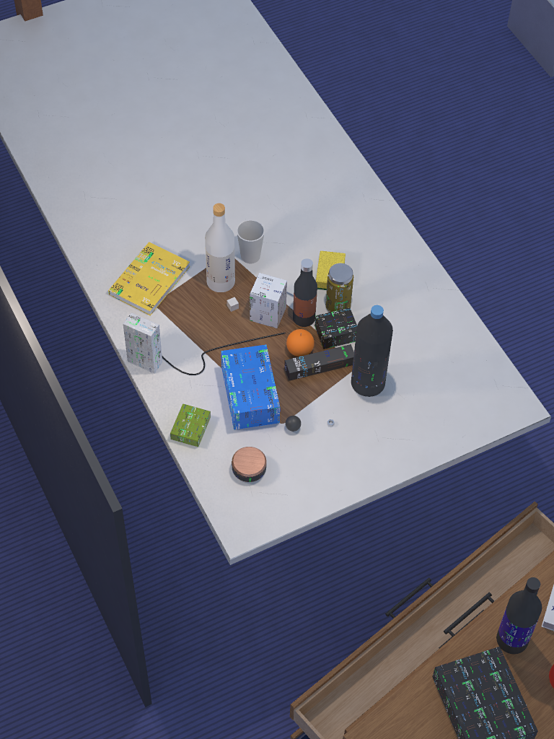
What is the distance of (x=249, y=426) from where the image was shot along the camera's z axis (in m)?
3.547

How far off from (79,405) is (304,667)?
3.524 ft

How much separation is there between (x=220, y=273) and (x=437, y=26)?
2.009m

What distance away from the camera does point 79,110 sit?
4.154 metres

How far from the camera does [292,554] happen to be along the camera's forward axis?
159.28 inches

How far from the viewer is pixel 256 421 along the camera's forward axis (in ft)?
11.591

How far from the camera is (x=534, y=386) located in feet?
14.380

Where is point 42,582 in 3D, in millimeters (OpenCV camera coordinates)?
(-657, 597, 3985)

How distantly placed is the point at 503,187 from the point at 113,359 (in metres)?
1.471

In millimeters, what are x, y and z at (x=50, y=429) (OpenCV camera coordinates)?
(-539, 143, 3373)

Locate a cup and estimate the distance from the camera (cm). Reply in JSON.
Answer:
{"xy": [250, 240], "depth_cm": 375.1}

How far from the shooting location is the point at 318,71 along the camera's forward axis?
5137mm

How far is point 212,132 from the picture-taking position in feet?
13.500

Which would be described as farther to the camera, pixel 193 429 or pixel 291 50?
pixel 291 50

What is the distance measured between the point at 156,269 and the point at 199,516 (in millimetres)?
764

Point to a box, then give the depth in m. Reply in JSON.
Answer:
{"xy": [267, 300], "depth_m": 3.638}

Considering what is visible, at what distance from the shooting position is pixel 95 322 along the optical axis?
4.492 m

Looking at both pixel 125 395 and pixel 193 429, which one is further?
pixel 125 395

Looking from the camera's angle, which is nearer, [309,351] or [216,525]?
[216,525]
